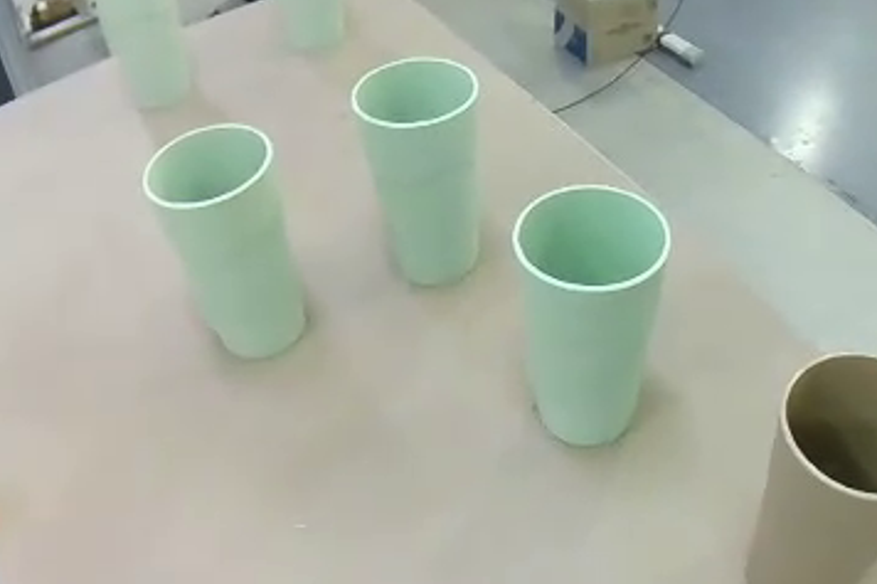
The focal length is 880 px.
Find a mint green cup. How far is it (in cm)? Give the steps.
Pixel: (592, 245)
Opposite edges: (525, 315), (654, 315)
Size in pixels = 654 - 525 = 129 px
Physical size ≈ 7.2 cm
Distance = focal length · physical size / size in pixels = 880 · 7.2 / 129 = 49.1 cm
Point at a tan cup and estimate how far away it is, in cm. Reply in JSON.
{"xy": [860, 452], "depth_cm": 45.5}
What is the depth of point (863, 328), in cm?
187.0
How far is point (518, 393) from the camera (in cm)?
61.2
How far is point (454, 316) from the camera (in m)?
0.661
